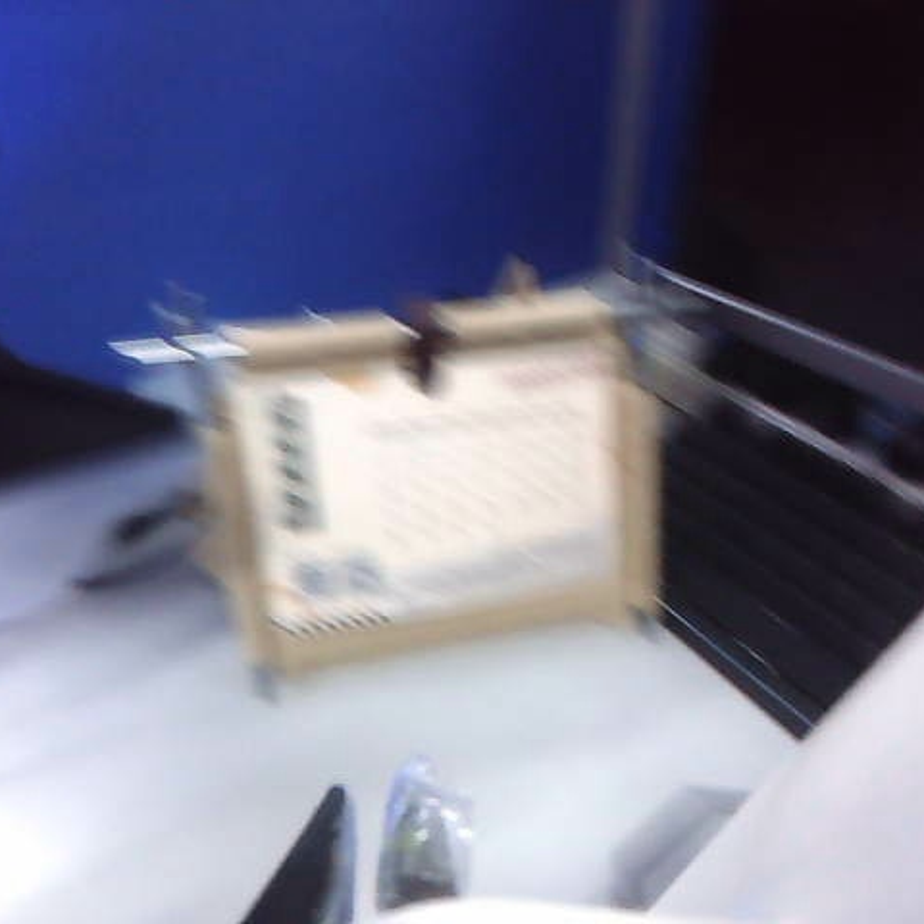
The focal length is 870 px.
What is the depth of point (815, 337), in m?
0.375
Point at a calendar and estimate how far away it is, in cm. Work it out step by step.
Location: (441, 482)
Edges: (410, 329), (456, 640)
Span in pixels = sqrt((456 - 410)**2 + (640 - 329)**2) = 314 px
Real span ~ 14.8 cm
Distance = focal length * real span / span in pixels = 870 * 14.8 / 314 = 41.0 cm
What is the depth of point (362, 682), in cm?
41.5
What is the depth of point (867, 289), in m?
0.351
